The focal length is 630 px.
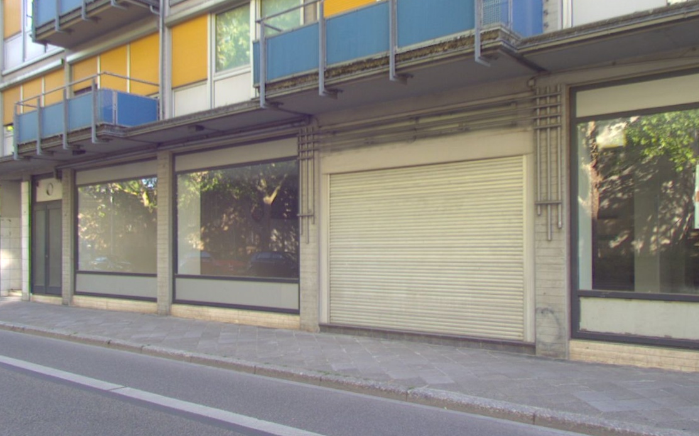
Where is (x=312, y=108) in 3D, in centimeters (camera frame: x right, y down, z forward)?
(-61, -169, 1004)

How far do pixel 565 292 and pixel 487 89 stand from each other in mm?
2809

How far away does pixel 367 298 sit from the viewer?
32.6ft

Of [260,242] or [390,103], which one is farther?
[260,242]

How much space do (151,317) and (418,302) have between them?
248 inches

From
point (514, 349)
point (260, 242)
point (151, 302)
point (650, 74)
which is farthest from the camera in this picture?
point (260, 242)

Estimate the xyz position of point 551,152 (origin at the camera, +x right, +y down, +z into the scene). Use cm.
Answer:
(251, -80, 822)

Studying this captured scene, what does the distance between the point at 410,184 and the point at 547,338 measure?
2.87 m

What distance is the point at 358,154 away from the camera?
10.1 meters

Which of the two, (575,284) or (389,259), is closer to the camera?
(575,284)

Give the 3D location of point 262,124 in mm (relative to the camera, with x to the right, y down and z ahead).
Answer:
(-1575, -1620, 11134)

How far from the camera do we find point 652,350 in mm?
7537

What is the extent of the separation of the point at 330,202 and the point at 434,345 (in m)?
2.85

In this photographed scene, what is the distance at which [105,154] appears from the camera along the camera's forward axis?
14.1 meters

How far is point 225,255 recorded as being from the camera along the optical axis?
19334 millimetres

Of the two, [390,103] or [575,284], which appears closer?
[575,284]

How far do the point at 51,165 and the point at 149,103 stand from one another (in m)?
4.76

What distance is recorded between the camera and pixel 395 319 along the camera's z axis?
959cm

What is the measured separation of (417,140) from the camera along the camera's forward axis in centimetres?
942

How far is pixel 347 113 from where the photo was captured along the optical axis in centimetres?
1011

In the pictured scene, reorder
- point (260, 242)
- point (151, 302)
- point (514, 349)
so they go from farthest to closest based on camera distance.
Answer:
point (260, 242) → point (151, 302) → point (514, 349)

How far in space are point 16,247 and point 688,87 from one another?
1739 cm

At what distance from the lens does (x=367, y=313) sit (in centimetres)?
992
